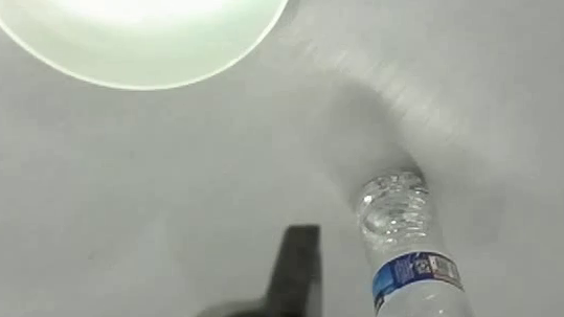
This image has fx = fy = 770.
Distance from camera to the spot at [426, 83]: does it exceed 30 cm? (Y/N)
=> Y.
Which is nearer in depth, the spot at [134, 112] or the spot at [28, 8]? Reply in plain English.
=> The spot at [28, 8] is closer to the camera.
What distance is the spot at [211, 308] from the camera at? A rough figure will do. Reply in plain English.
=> Close to 68 cm.
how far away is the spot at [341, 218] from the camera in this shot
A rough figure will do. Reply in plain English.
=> It's 64 cm away.
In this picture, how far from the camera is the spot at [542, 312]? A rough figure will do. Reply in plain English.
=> 73 cm from the camera.
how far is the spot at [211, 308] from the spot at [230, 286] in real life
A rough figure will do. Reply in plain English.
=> 3 cm or so.
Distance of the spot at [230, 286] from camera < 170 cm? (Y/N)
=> Y.
